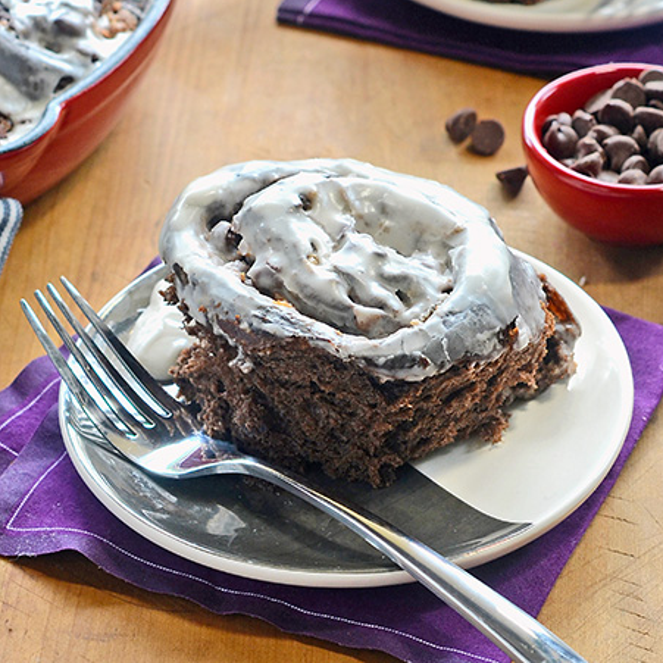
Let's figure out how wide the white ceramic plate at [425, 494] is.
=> 15 cm
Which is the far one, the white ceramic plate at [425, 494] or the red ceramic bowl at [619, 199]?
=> The red ceramic bowl
